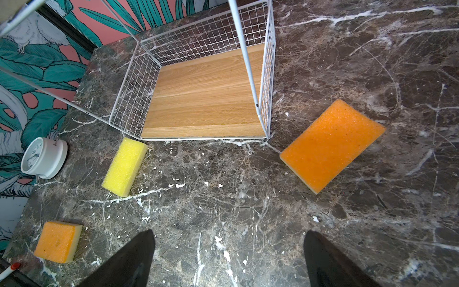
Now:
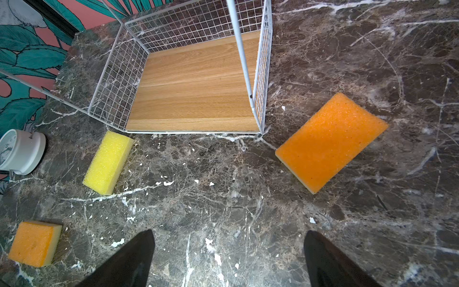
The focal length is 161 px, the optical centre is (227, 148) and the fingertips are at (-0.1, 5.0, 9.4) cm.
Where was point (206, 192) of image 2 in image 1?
[215, 193]
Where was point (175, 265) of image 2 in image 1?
[187, 262]
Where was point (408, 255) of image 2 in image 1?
[408, 252]
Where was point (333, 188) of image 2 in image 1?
[335, 188]
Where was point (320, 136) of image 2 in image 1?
[321, 140]
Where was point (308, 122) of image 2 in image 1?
[310, 126]
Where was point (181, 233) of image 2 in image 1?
[192, 232]
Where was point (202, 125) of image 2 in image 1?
[211, 131]
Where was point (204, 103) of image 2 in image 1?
[213, 111]
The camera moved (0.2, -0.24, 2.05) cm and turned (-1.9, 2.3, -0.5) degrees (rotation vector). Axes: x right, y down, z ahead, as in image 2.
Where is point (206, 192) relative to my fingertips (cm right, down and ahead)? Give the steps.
Match in image 1: (215, 193)
Lens distortion: small
Without the rotation = (215, 193) rotated by (1.9, -2.3, 0.5) degrees = (208, 187)
Disparity in y = 187 - 192 = -5 px, too small to triangulate
Estimated depth: about 26.3 cm
Right of the camera: about -3.4 cm
Down from the camera: about 6.7 cm
From the fingertips = (right, down, depth) - fingertips = (-3.4, 6.7, 26.3) - (-0.1, 5.0, 9.4) = (-3.3, 1.7, 16.9) cm
Would closing now pinch that exact spot? no
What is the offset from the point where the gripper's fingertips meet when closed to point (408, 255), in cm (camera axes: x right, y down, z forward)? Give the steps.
Match in image 1: (408, 252)
Lens distortion: small
Without the rotation = (408, 252) rotated by (1.9, -2.3, 0.5) degrees = (390, 242)
Disparity in x = 390 - 408 = -18 px
Pixels from centre = 390 - 227 = 163 px
Depth = (focal length * move right - pixels from centre * move ahead) / disparity = (161 * 0.2 - 163 * 2.05) / (-18) = (32.2 - 334.15) / (-18) = -301.95 / (-18) = 16.8 cm
Right of the camera: about 19.0 cm
Down from the camera: about 10.5 cm
From the fingertips = (right, down, depth) - fingertips = (19.0, 10.5, 16.8) - (-0.1, 5.0, 9.4) = (19.1, 5.5, 7.4) cm
Would closing now pinch that exact spot? no
